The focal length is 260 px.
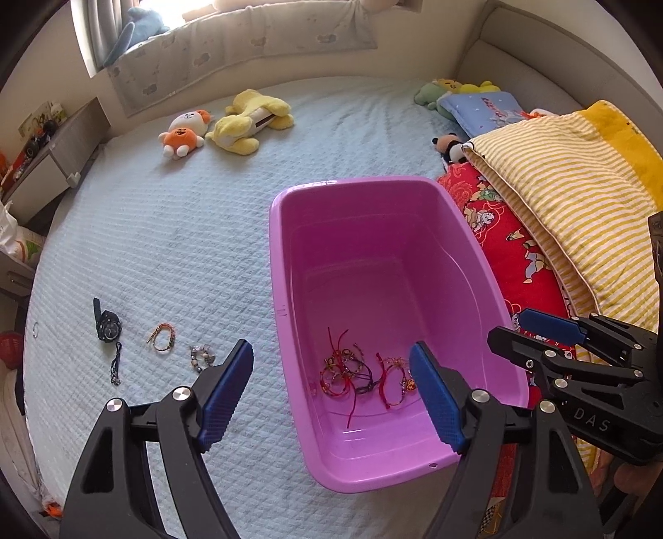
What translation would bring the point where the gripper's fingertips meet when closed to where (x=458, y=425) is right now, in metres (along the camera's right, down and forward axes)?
(0.043, 0.016, -0.062)

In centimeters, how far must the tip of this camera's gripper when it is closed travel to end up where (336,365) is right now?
28.0

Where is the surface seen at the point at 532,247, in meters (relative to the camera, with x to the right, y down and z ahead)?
(0.278, -0.041, 0.270)

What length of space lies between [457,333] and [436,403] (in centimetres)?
29.4

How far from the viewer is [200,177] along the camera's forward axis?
1.894 feet

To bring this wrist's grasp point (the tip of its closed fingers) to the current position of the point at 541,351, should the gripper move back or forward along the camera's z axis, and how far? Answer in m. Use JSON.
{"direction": "back", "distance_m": 0.028}

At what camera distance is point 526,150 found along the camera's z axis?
0.26 metres

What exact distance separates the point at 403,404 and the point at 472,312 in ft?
0.61

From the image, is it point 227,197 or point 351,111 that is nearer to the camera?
point 227,197

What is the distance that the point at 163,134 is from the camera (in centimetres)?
56.4

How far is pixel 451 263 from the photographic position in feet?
1.11

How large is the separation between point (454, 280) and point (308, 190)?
239 mm

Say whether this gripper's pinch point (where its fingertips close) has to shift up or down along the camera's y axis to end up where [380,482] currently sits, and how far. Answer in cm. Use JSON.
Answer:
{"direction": "down", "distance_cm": 15.0}

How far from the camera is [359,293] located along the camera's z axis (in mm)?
452

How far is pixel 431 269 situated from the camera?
1.291 feet

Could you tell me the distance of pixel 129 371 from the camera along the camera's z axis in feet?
1.17

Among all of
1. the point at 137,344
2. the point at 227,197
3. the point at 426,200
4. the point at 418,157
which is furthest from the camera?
the point at 418,157

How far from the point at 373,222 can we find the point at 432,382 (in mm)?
329

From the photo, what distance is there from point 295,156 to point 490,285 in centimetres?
55.8

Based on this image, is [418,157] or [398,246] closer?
[398,246]

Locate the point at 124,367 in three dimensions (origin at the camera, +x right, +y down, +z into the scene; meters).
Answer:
(-0.418, 0.182, 0.359)

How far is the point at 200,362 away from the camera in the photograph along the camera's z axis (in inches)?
15.12

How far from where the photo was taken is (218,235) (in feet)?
1.63

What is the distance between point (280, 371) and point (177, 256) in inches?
12.92

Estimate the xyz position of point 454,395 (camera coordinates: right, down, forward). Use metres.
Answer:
(0.046, 0.044, 0.080)

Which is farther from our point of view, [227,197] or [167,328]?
[227,197]

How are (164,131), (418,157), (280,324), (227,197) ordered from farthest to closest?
(164,131) > (418,157) > (227,197) > (280,324)
